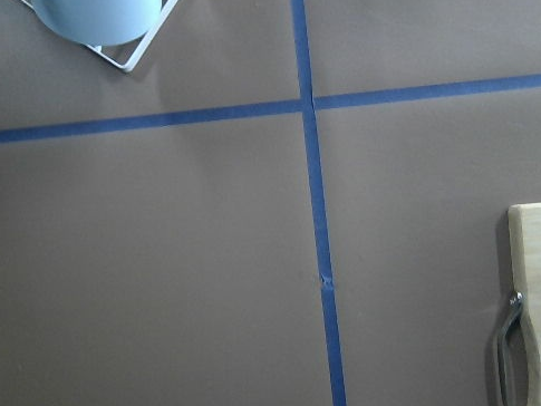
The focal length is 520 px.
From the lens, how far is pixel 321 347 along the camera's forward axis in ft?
1.286

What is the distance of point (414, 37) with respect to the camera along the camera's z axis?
400mm

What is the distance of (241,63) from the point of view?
39.3cm

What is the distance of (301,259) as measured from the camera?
15.45 inches

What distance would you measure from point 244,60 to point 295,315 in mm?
196

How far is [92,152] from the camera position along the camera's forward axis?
15.19 inches

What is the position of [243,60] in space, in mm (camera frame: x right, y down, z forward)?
(-20, -108, 393)

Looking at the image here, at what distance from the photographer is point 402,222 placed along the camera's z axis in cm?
39.7

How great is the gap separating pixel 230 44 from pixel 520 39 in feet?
0.721

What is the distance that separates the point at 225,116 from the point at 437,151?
0.531 ft

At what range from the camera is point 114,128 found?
38.7 cm

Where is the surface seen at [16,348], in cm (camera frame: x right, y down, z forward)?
(-19.1, 11.0, 38.0)

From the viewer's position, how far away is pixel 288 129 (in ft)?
1.292

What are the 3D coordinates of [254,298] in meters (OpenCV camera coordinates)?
(-0.012, 0.072, 0.390)

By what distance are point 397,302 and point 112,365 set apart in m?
0.220

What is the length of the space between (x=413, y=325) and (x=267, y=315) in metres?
0.110

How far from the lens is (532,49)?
1.325 feet

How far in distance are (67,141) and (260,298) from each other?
18.8 cm
